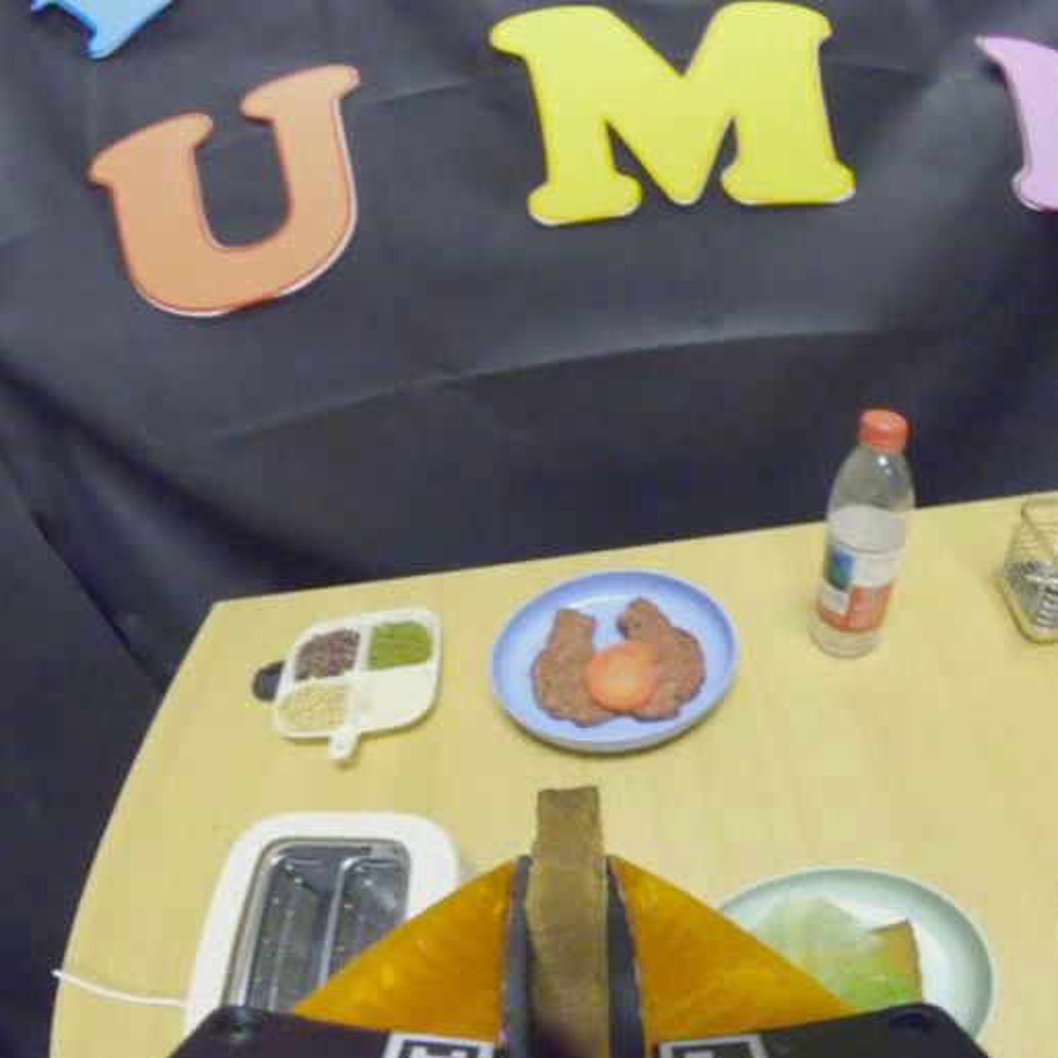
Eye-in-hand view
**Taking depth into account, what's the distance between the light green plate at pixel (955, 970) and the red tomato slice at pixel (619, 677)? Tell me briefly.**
~35.7 cm

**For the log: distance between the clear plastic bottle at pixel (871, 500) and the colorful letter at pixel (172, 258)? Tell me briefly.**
Roughly 73.4 cm.

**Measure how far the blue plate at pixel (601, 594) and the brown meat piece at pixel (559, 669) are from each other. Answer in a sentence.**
I'd say 10.9 cm.

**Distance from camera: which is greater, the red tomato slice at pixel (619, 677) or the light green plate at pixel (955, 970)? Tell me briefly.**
Looks like the red tomato slice.

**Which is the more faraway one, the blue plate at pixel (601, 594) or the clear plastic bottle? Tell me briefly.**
The blue plate, by depth.

